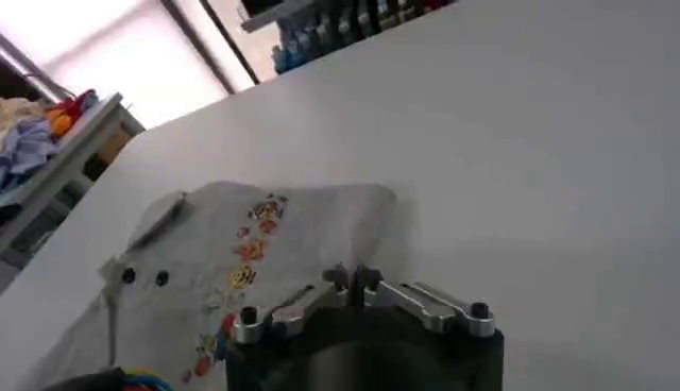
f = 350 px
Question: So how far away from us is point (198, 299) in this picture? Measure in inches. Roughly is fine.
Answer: 11 inches.

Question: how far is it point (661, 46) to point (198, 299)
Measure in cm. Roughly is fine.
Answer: 39 centimetres.

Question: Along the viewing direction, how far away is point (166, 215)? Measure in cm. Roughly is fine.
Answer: 35 centimetres.

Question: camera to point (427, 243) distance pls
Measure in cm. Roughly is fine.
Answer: 23 centimetres.

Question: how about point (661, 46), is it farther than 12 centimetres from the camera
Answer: Yes.

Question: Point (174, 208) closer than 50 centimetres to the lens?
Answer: Yes.

